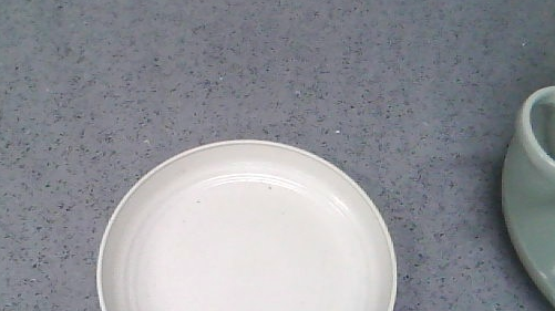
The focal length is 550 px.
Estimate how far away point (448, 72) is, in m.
0.495
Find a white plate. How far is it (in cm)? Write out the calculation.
Location: (247, 276)
Opposite edges: (98, 277), (396, 277)
Apparent size = 396 - 98 = 298 px
Real size ≈ 19.0 cm
Depth = focal length · real size / apparent size = 550 · 19.0 / 298 = 35.1 cm
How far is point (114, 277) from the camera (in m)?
0.353
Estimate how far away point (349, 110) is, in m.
0.464
